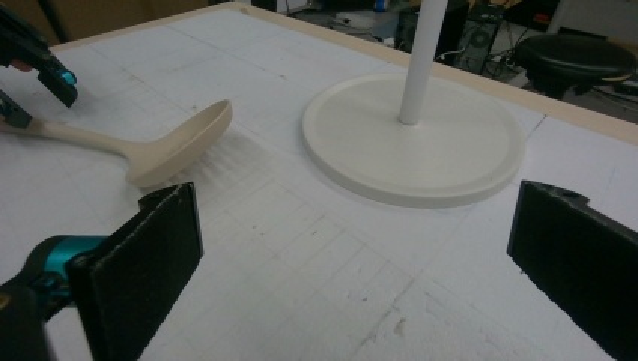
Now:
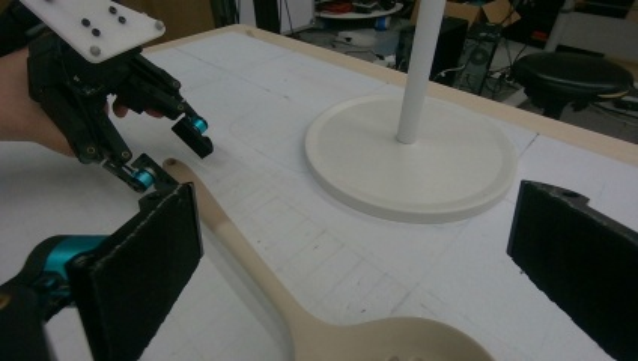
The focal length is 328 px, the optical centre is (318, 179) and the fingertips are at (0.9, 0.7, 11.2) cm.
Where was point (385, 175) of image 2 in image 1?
[387, 157]
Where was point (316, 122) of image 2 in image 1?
[315, 102]
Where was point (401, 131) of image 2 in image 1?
[403, 112]
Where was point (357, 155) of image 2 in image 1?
[357, 137]
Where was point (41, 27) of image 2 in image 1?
out of view
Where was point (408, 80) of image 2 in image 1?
[412, 59]
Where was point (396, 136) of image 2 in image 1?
[398, 117]
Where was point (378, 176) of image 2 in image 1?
[380, 159]
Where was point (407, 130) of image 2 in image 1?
[409, 110]
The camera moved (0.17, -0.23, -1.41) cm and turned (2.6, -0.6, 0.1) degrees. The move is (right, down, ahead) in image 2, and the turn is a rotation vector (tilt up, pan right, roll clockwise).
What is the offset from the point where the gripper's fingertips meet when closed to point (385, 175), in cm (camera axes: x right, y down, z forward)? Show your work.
Same point in image 1: (387, 157)
Lens distortion: small
Without the rotation = (387, 157) rotated by (-2.6, 0.6, -0.1) degrees = (390, 172)
Disparity in x = 390 - 385 = 5 px, too small to triangulate
Depth ≈ 29.2 cm
Right of the camera = (x - centre x) · depth / focal length = (385 - 318) · 29.2 / 328 = 6.0 cm
Down from the camera = (y - centre y) · depth / focal length = (175 - 179) · 29.2 / 328 = -0.4 cm
Offset = (right, down, depth) - fingertips = (6.0, -0.4, 29.2) - (0.9, 0.7, 11.2) = (5.1, -1.1, 18.0) cm
Is that point where the fingertips would close? no
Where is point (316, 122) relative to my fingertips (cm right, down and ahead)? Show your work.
Same point in image 1: (315, 102)
Lens distortion: small
Without the rotation = (315, 102) rotated by (-2.6, 0.6, -0.1) degrees = (318, 118)
Disparity in y = 118 - 122 = -4 px, too small to triangulate
Depth ≈ 36.4 cm
Right of the camera = (x - centre x) · depth / focal length = (316 - 318) · 36.4 / 328 = -0.2 cm
Down from the camera = (y - centre y) · depth / focal length = (122 - 179) · 36.4 / 328 = -6.3 cm
Offset = (right, down, depth) - fingertips = (-0.2, -6.3, 36.4) - (0.9, 0.7, 11.2) = (-1.1, -7.0, 25.2) cm
Is that point where the fingertips would close? no
